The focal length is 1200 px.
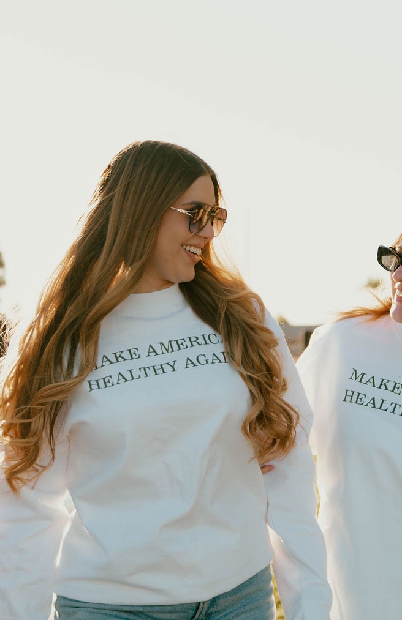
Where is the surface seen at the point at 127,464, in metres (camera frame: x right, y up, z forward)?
(-0.16, -0.35, 2.74)

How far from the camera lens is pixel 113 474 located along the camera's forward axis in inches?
108

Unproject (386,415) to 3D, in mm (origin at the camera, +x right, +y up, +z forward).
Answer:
(457, -260, 2939)

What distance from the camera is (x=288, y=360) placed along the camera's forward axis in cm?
299

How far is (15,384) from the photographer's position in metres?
2.87

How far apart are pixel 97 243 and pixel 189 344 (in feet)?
1.15

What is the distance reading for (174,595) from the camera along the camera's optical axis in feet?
8.92

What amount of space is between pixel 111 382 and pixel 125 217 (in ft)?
1.34

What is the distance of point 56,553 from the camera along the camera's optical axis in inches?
113

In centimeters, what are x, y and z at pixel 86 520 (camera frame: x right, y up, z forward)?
(-26, -48, 278)

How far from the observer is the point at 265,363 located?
2.89 meters

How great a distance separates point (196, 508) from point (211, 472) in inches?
3.5

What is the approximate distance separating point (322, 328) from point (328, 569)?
0.63m

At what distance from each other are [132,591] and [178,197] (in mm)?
935

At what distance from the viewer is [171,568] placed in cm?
272

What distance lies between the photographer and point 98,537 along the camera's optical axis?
108 inches

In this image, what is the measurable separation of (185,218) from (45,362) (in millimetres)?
487

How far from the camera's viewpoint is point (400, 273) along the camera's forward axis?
3.11 m
